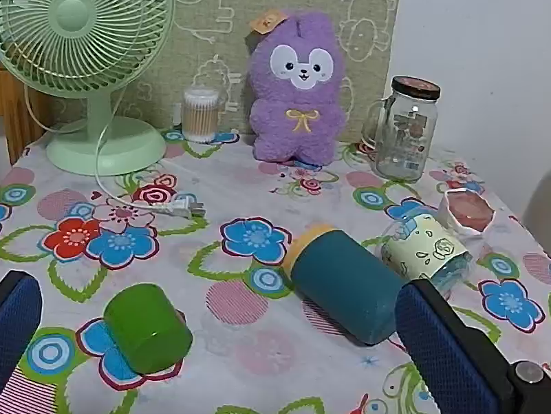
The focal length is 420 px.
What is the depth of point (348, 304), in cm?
30.5
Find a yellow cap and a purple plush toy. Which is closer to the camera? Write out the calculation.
Yellow cap: pixel (302, 244), depth ≈ 35.8 cm
Purple plush toy: pixel (298, 94), depth ≈ 56.8 cm
Depths: 35.8 < 56.8
Closer: yellow cap
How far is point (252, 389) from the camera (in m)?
0.27
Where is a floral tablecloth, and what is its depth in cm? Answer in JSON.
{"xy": [212, 397], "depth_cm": 26.0}
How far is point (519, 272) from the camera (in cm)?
38.2
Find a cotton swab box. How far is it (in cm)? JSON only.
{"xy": [200, 114], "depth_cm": 63.6}
